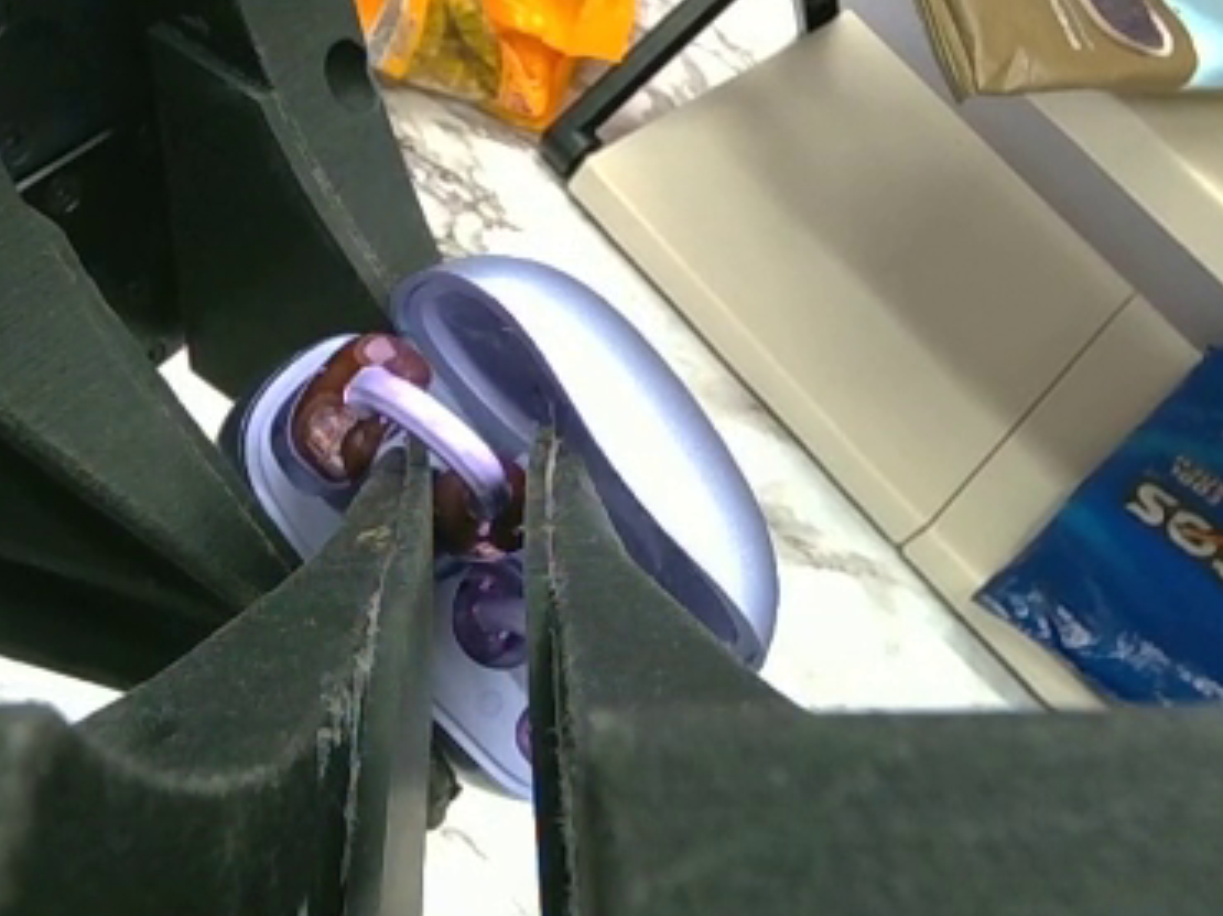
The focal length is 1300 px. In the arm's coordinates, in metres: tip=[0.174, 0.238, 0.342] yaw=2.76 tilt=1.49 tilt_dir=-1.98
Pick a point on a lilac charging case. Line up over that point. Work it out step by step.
Lilac charging case: at (523, 348)
Where the gripper would land: (484, 476)
Error right in the picture ≈ 0.001 m
Error up in the picture ≈ 0.010 m
Picture right, in the arm's axes = (cos(yaw), sin(yaw)) = (cos(2.76), sin(2.76)) = (-0.928, 0.372)
Picture up, in the arm's axes = (-sin(yaw), cos(yaw)) = (-0.372, -0.928)
Move = error right × picture right + error up × picture up = 0.001 × (-0.928, 0.372) + 0.010 × (-0.372, -0.928) = (-0.005, -0.009) m
New position = tip + move = (0.174, 0.238) + (-0.005, -0.009) = (0.169, 0.229) m
Length of the move = √((-0.005)² + (-0.009)²) = 0.010 m
Lined up already (within 0.02 m)? 0.010 < 0.02, so yes
